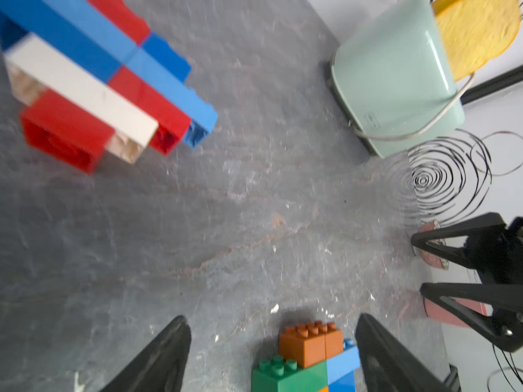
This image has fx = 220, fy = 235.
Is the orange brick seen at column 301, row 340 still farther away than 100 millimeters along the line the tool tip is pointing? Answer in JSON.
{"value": false}
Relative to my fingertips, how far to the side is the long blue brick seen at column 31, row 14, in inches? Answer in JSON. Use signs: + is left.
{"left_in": 4.7}
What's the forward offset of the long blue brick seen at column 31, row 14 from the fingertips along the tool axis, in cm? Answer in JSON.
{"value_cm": 7.4}
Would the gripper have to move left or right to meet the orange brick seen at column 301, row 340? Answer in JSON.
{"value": "right"}
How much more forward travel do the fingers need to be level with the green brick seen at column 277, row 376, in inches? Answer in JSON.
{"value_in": 1.2}
